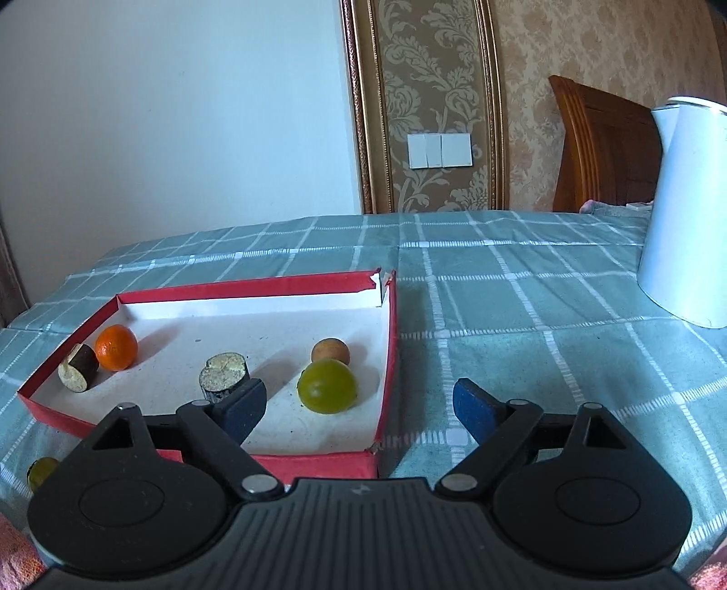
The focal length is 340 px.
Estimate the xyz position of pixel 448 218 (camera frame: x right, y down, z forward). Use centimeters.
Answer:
(14.7, -14.0, 54.2)

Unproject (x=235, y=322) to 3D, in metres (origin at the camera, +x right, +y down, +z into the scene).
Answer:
(-0.119, 0.018, 0.307)

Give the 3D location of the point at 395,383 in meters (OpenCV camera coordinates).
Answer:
(0.024, 0.055, 0.225)

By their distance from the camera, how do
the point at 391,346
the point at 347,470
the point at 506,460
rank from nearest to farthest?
the point at 506,460
the point at 347,470
the point at 391,346

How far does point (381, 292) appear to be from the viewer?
0.303 m

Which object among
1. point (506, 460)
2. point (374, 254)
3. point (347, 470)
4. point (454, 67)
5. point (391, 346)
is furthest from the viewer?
point (454, 67)

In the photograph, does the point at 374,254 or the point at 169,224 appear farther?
the point at 169,224

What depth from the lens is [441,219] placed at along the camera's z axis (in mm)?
539

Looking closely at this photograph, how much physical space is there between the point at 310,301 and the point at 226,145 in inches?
26.61

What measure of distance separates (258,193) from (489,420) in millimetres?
862

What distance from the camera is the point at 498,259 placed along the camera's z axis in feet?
1.259

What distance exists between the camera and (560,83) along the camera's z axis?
73.9cm

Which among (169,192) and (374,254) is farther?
(169,192)

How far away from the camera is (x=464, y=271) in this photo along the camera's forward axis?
0.366m

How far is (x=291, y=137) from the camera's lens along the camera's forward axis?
0.785m

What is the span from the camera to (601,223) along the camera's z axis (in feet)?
1.628

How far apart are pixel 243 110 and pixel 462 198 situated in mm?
617

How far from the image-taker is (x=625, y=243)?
411mm

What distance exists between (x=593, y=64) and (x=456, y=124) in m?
0.684

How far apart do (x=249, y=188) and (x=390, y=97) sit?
42.6 cm

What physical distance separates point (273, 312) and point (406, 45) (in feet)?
2.423

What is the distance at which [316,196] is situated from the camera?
866 millimetres
